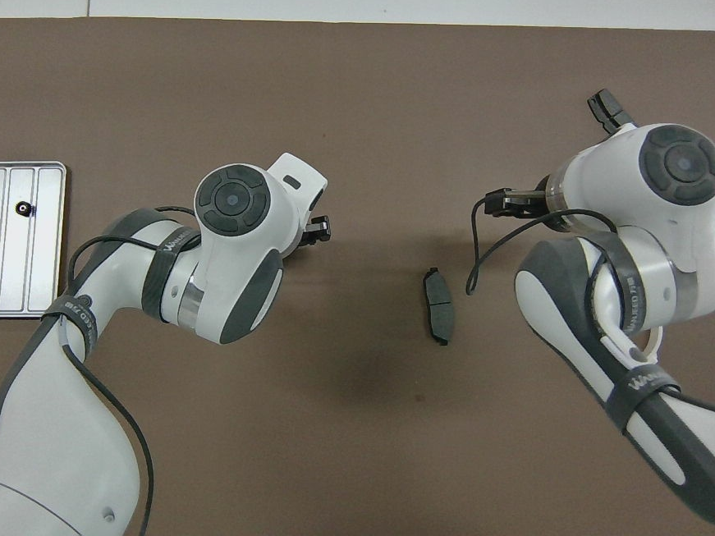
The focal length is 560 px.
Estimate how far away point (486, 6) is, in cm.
93.8
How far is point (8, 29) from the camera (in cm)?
92.8
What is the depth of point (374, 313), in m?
0.86
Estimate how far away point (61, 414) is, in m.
0.41
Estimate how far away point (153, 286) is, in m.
0.55
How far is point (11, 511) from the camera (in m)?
0.35
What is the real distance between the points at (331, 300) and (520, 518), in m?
0.42
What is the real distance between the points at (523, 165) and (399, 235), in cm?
22.9
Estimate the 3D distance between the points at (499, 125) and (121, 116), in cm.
60.7
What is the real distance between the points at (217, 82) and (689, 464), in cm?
79.7
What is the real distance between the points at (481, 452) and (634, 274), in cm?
46.6
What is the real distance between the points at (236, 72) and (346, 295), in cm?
40.6
